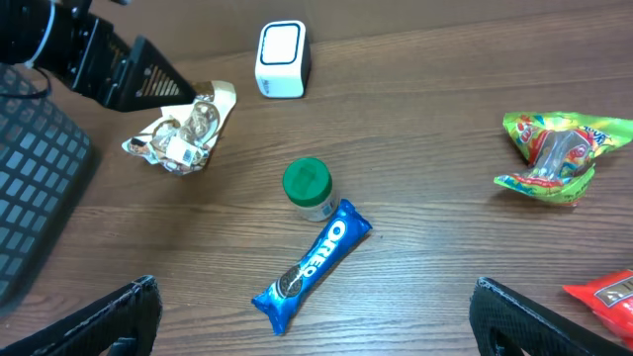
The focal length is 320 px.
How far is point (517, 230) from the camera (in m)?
0.420
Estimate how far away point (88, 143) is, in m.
0.619
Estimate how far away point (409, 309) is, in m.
0.405
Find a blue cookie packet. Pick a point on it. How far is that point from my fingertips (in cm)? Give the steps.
Where the fingertips would meet: at (312, 294), depth: about 9.5 cm
Blue cookie packet: at (278, 302), depth: about 40.8 cm
Ahead = object depth - fingertip depth = 40.8 - 9.5 = 31.3 cm
Right of the fingertips: about -4.5 cm
Down from the fingertips: about 12.5 cm
Total distance = sqrt(ahead^2 + right^2 + down^2) = sqrt(31.3^2 + (-4.5)^2 + 12.5^2) = 34.0 cm
